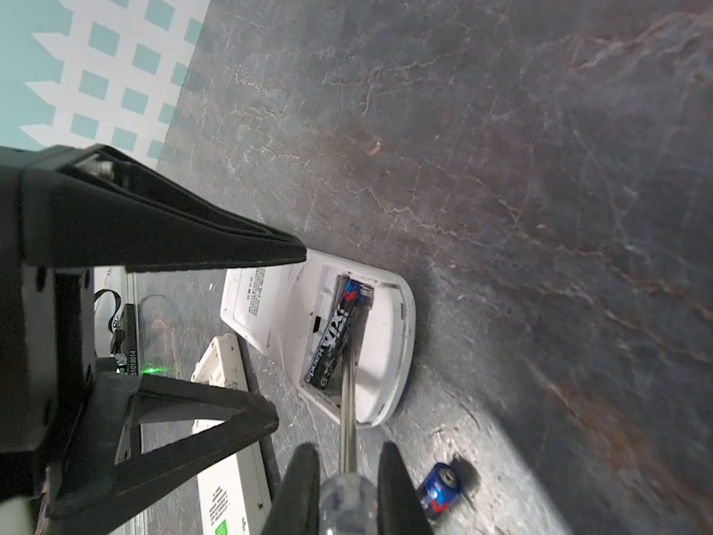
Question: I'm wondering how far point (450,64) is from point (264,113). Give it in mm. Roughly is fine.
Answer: Just about 163 mm.

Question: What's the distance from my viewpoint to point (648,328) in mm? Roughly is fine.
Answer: Estimated at 87 mm.

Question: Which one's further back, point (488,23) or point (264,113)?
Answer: It would be point (264,113).

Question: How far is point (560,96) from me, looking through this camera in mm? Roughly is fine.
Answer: It's about 109 mm away.

